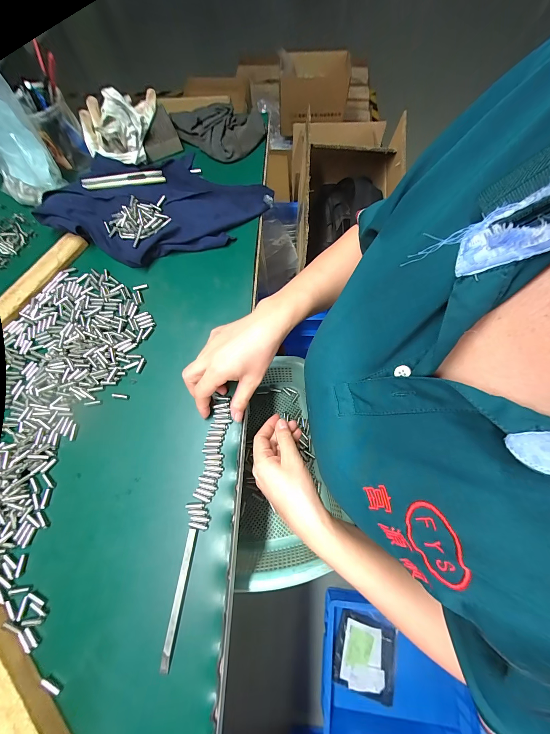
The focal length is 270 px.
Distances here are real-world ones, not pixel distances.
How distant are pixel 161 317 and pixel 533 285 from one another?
1.283 feet

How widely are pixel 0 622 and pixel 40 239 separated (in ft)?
1.688

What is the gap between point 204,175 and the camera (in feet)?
1.617

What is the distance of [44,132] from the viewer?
441mm

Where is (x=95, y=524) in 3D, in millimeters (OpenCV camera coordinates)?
(-207, 181, 314)

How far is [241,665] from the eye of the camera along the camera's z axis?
0.916 metres

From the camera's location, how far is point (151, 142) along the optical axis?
1.602ft

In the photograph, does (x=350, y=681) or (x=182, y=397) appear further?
(x=350, y=681)

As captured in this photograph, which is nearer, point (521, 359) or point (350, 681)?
point (521, 359)

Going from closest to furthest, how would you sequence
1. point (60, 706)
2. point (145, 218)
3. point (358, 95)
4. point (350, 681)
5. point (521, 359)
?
point (521, 359) < point (60, 706) < point (145, 218) < point (350, 681) < point (358, 95)

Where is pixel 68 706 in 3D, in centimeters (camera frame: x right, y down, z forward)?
(-19.7, 32.3, 26.0)

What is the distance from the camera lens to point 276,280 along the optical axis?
661 mm

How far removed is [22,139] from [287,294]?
1.602 ft

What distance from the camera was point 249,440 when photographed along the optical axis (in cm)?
47.3

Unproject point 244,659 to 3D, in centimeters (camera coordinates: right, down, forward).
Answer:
(-10.4, 99.8, 93.3)

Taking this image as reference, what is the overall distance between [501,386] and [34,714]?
0.462 m

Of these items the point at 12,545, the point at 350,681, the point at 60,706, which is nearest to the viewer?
the point at 60,706

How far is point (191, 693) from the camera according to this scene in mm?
254

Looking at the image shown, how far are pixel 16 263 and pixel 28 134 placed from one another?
0.641 feet

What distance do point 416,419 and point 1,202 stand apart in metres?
0.696

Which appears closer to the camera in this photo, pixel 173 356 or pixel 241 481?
pixel 241 481

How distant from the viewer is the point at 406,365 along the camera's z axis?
7.32 inches

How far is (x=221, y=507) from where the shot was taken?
12.11 inches
